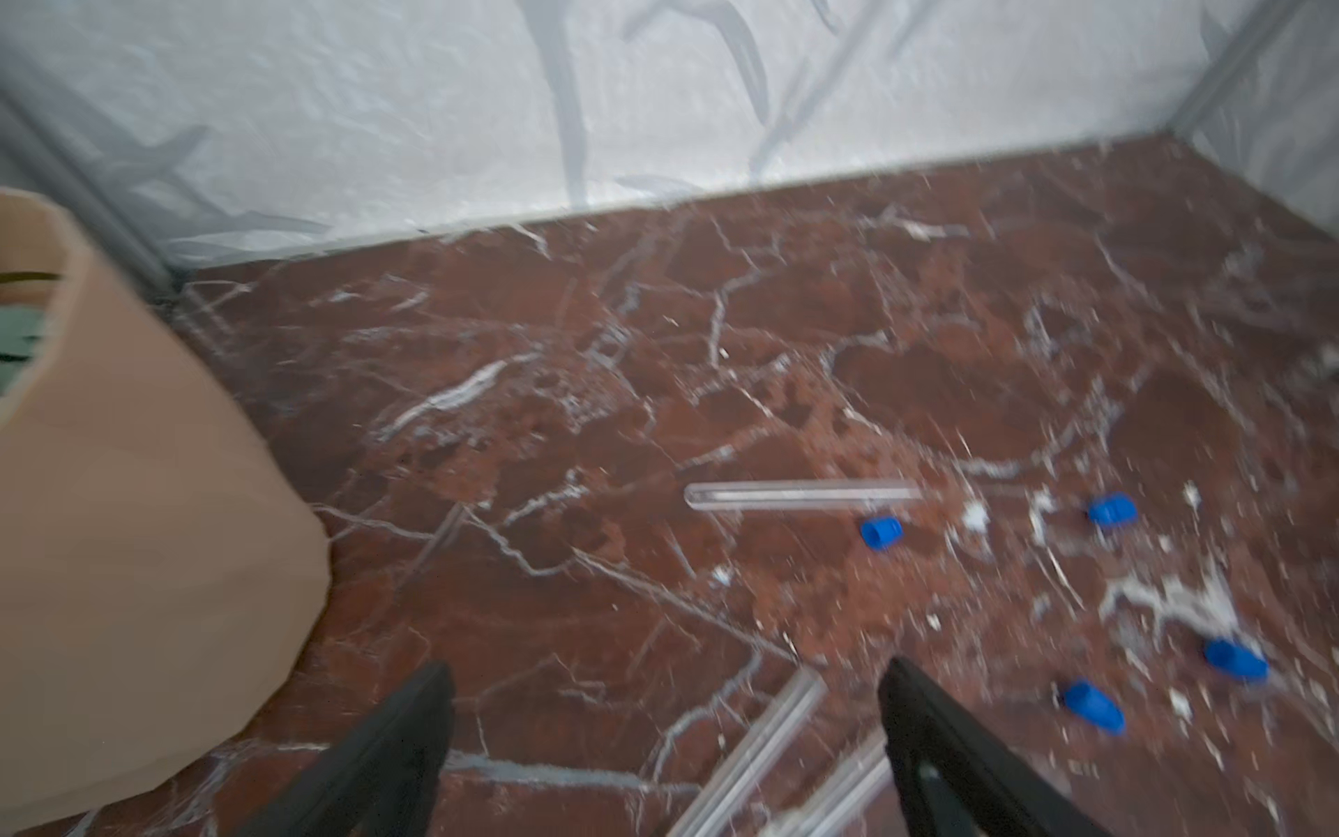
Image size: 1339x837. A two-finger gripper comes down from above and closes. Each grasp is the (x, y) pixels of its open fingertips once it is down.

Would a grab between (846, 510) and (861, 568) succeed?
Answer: No

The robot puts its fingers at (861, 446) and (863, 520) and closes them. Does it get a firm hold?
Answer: No

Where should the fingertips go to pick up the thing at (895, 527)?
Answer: [[871, 509], [888, 568]]

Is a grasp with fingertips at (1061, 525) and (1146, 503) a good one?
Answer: Yes

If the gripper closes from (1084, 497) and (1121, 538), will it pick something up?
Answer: Yes

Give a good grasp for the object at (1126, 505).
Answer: [[1084, 490], [1126, 542]]

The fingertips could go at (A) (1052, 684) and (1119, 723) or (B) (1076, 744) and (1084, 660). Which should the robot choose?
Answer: B

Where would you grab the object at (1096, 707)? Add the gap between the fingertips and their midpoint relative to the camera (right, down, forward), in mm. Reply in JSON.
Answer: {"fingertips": [[1089, 748], [1093, 668]], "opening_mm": 40, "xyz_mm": [222, 143, 246]}

